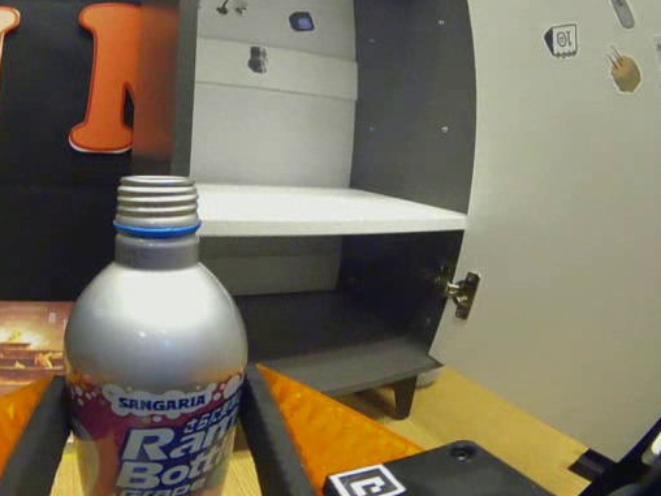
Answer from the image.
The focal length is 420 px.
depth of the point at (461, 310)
Around 13.0 centimetres.

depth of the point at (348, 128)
Around 17.8 centimetres.

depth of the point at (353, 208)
Around 12.1 centimetres.

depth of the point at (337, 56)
Around 16.8 centimetres.

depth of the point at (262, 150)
Around 16.0 centimetres.

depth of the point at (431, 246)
Around 14.5 centimetres.

